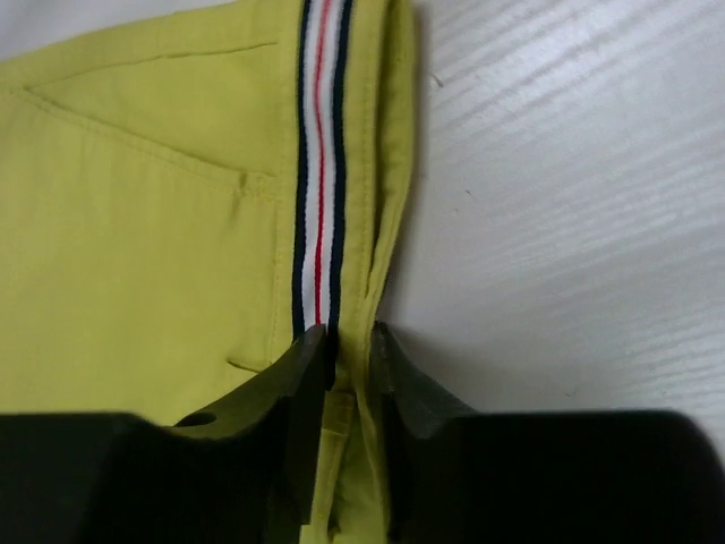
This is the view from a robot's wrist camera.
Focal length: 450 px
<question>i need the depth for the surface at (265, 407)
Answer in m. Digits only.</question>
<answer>0.080</answer>
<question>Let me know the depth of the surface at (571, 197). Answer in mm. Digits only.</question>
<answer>116</answer>
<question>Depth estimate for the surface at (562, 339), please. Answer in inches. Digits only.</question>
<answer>4.9</answer>
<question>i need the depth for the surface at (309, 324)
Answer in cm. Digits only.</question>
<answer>14.4</answer>
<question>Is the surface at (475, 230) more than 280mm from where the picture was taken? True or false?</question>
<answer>false</answer>
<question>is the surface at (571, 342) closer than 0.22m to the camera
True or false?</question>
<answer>true</answer>
